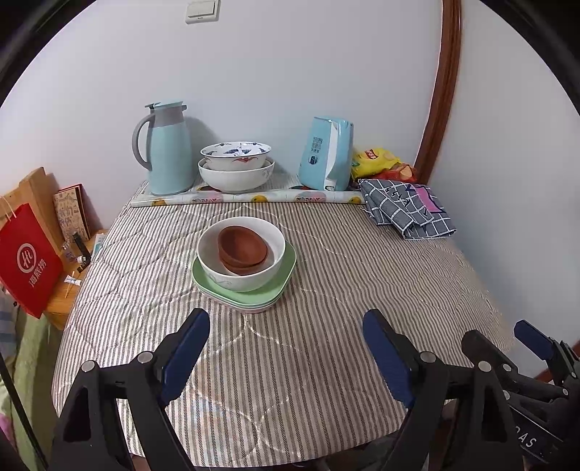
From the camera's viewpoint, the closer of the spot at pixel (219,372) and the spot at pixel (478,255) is the spot at pixel (219,372).
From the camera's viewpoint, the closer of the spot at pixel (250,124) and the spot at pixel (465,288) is the spot at pixel (465,288).
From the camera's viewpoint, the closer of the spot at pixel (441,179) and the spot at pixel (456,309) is the spot at pixel (456,309).
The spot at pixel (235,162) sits 45.9 centimeters from the camera.
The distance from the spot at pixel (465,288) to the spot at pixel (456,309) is 8.8 centimeters.
